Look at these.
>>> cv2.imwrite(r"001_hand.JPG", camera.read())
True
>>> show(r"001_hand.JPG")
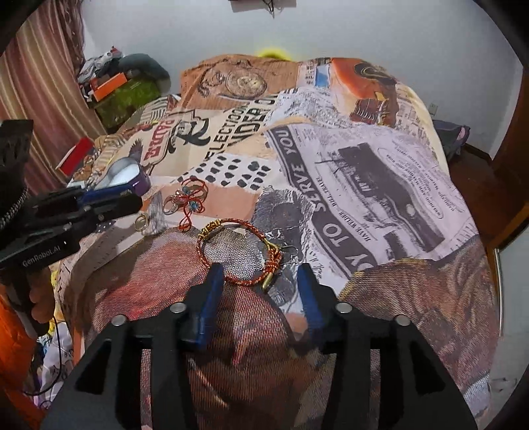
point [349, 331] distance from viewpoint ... 61mm.
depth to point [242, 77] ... 540mm.
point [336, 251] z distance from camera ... 145mm.
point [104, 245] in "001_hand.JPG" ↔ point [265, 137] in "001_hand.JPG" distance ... 227mm.
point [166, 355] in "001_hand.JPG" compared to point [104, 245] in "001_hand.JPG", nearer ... Point [166, 355] in "001_hand.JPG".
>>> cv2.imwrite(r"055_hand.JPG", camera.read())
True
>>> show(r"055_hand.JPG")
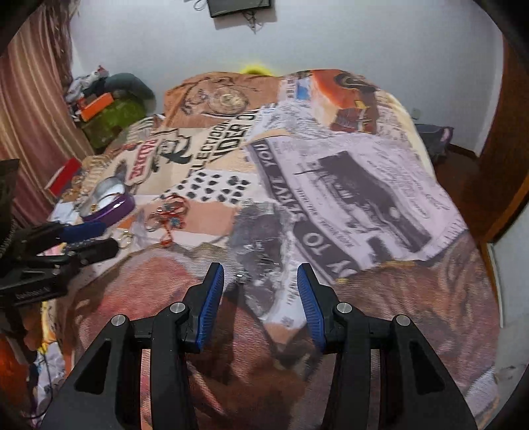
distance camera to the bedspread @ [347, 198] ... 206mm.
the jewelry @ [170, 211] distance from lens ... 199mm.
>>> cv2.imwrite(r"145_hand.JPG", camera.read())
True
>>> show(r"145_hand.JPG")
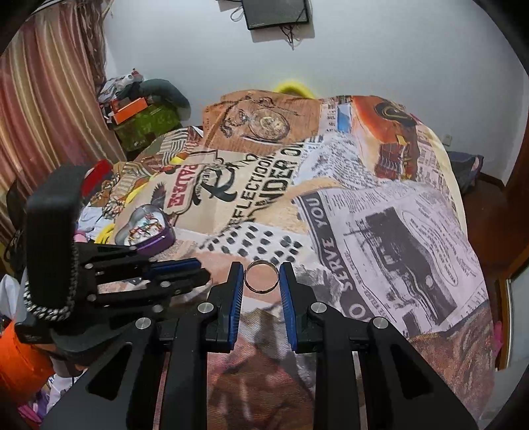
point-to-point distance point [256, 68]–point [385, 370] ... 1571mm.
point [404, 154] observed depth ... 415mm.
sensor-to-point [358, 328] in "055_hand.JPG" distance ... 62mm.
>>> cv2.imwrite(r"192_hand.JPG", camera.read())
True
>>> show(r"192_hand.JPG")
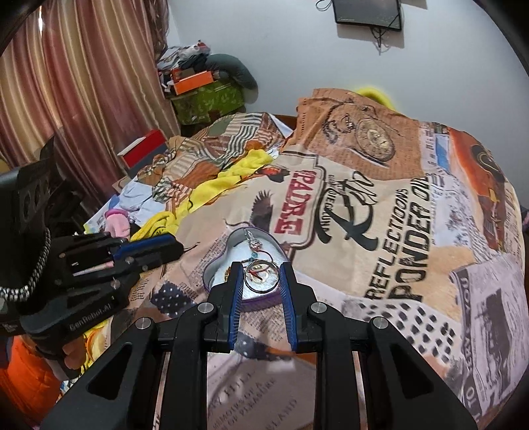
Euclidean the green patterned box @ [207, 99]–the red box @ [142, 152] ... 653mm.
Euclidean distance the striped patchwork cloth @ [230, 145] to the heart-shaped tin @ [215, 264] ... 787mm.
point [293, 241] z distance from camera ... 274mm.
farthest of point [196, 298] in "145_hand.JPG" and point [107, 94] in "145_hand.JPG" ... Point [107, 94] in "145_hand.JPG".
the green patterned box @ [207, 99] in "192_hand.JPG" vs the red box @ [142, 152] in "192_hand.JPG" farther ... The green patterned box.
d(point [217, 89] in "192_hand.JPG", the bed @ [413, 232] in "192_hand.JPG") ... 1543mm.
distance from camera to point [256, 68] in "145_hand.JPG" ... 1155mm.
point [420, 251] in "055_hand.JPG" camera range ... 144mm.
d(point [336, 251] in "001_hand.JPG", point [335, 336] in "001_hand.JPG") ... 90mm.
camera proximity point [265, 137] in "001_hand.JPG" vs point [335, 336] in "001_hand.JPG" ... Point [335, 336] in "001_hand.JPG".
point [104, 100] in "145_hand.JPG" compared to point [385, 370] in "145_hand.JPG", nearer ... Point [385, 370] in "145_hand.JPG".
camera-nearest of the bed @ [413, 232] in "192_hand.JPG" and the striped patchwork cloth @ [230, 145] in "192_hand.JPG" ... The bed.
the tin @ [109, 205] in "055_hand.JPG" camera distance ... 246mm.
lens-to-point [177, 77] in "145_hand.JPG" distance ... 1336mm.
